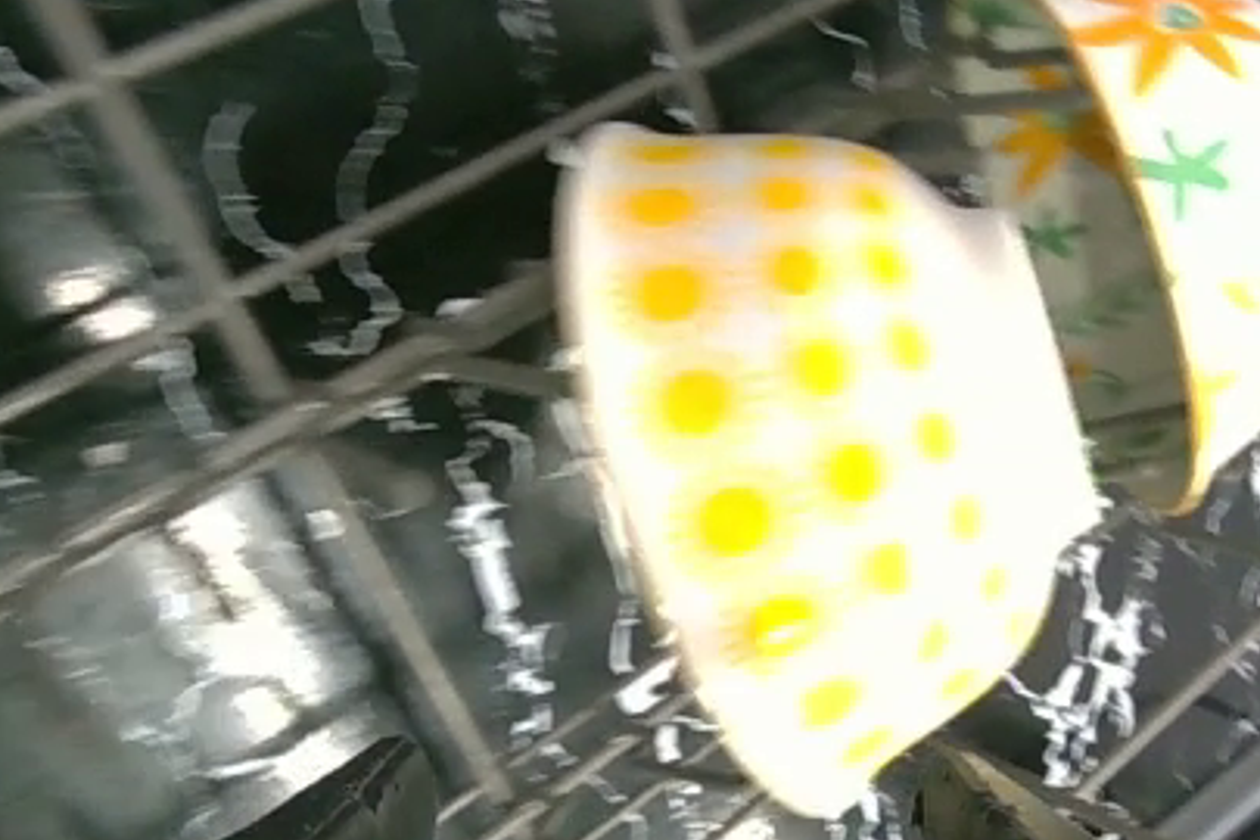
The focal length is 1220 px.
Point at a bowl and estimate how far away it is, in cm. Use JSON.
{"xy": [822, 390], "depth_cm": 16.1}
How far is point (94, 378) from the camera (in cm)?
24.0
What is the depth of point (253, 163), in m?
0.246
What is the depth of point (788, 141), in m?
0.185
